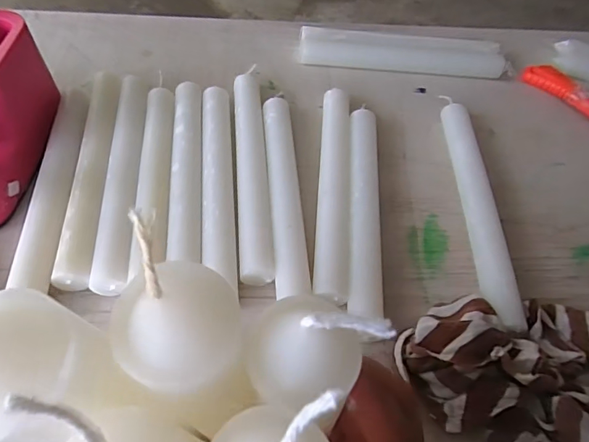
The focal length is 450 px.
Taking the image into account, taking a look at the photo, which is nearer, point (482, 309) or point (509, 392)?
point (509, 392)

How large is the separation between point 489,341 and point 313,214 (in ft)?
0.591

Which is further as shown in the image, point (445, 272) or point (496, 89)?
point (496, 89)

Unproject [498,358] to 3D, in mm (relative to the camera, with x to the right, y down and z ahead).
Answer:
(150, 102, 335)

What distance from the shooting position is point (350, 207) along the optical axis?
1.382 feet

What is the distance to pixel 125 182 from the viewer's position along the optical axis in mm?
417

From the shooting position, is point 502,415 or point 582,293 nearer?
point 502,415

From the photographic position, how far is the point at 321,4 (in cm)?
184.4

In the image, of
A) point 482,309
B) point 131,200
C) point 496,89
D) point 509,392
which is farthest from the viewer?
point 496,89

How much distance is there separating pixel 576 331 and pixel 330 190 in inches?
9.37

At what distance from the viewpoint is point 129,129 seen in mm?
456

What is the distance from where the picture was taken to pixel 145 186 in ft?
1.367

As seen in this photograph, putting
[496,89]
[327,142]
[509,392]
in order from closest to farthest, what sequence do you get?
1. [509,392]
2. [327,142]
3. [496,89]

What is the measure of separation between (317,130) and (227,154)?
105 mm

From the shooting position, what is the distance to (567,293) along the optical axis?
0.414m

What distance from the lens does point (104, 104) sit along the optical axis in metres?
0.473

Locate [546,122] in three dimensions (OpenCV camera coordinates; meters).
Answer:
(0.297, -0.116, 0.535)

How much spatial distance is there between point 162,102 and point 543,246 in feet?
1.348

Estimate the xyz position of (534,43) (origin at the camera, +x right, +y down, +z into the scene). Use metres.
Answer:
(0.319, -0.236, 0.605)

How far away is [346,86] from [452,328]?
32.6 cm

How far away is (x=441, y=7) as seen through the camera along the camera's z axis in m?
2.025

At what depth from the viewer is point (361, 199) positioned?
42.6cm

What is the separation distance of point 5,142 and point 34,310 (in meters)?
0.371
